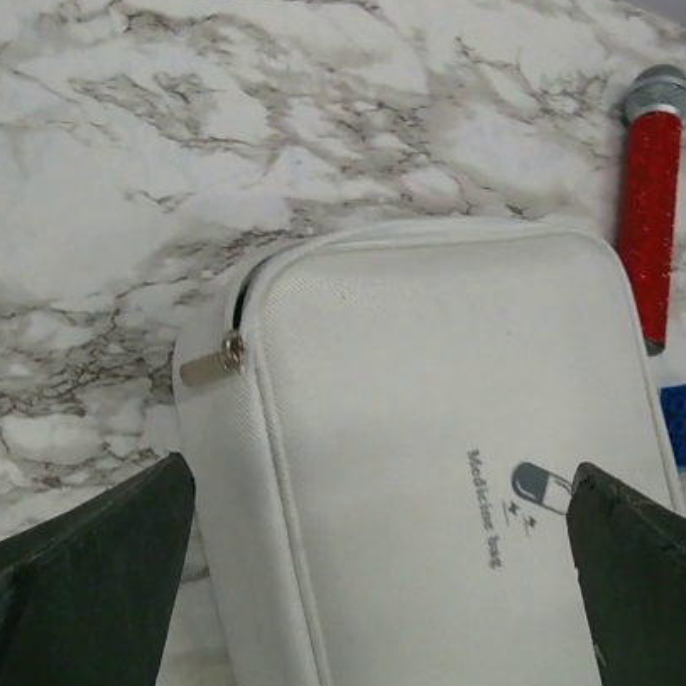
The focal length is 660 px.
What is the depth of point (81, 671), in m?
0.098
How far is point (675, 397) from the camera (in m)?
0.499
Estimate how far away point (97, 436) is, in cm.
30.3
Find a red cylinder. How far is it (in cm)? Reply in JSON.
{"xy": [653, 159], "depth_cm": 49.1}
